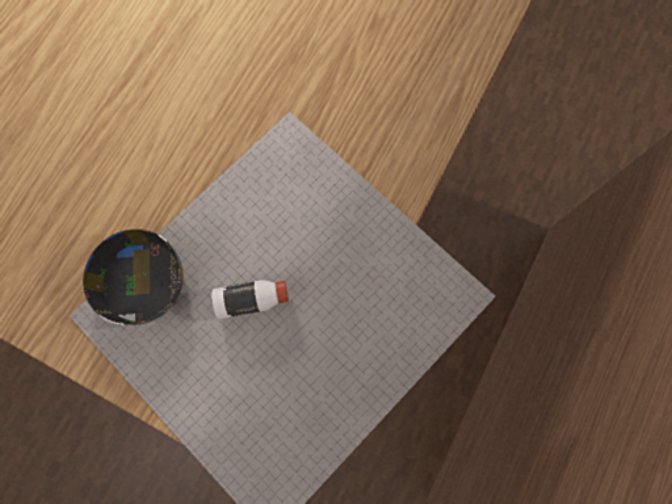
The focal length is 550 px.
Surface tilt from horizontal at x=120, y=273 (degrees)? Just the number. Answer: 0
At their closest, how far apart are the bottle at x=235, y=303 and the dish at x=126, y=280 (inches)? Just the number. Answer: 1.7
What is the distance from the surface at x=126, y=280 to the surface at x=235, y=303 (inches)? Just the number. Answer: 6.9
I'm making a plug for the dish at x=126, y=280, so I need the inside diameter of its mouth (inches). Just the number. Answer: 5.1
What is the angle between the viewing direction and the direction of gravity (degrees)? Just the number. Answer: 14
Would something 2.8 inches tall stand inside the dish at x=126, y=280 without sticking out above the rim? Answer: no
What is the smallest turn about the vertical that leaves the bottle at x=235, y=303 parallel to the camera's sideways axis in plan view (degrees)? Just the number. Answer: 10
